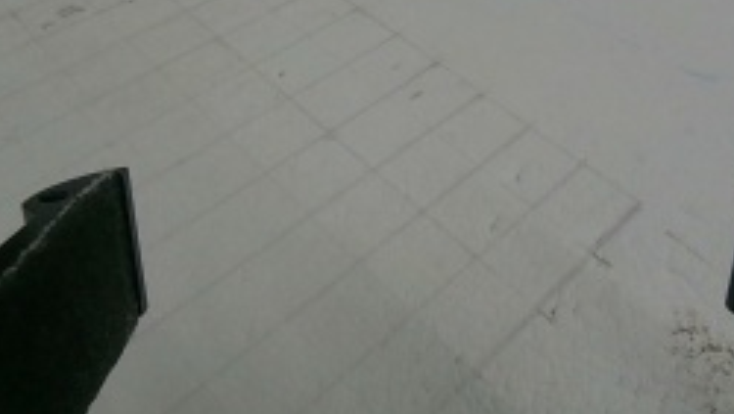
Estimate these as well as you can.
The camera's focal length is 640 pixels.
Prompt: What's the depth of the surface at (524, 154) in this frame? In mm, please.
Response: Its depth is about 190 mm.

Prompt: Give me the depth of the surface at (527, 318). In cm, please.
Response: It's about 15.8 cm away.

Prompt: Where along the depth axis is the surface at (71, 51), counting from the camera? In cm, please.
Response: The surface at (71, 51) sits about 21.0 cm away.

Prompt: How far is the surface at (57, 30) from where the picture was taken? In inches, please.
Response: It's about 8.5 in away.

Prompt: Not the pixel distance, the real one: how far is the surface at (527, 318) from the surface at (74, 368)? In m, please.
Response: Straight line: 0.111 m.

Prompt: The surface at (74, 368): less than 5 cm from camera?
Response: no

